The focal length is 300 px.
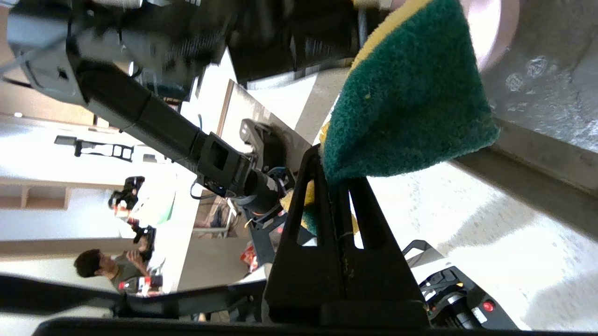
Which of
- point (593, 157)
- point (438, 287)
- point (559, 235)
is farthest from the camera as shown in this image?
point (438, 287)

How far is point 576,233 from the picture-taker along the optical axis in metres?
0.252

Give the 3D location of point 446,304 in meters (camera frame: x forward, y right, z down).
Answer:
(0.976, 0.485, 0.443)

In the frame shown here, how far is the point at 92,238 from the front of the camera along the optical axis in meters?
3.636

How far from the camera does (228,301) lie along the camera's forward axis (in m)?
0.314

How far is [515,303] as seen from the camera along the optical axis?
0.284m

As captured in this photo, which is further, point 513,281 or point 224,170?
point 224,170

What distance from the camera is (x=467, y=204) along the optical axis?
33.0 centimetres

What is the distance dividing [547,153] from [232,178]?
519 millimetres

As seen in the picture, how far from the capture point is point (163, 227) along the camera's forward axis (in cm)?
176.0

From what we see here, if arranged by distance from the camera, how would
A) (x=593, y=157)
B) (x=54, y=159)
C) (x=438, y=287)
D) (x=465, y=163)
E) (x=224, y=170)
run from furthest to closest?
1. (x=54, y=159)
2. (x=438, y=287)
3. (x=224, y=170)
4. (x=593, y=157)
5. (x=465, y=163)

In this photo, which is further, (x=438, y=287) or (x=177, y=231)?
(x=177, y=231)

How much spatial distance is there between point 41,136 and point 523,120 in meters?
3.885

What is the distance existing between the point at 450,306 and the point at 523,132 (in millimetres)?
718

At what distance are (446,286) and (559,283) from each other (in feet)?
2.706

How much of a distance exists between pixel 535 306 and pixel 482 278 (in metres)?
0.048

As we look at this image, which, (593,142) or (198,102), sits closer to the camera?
(593,142)

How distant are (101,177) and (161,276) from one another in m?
2.319

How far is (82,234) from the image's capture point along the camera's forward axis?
12.146 ft

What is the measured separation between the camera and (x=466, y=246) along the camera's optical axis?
0.327 metres

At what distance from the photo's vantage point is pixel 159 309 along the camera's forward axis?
0.274 meters

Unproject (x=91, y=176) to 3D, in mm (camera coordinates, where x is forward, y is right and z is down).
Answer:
(3372, -2351, 74)

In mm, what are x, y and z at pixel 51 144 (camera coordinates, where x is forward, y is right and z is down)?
(3057, -2550, -255)
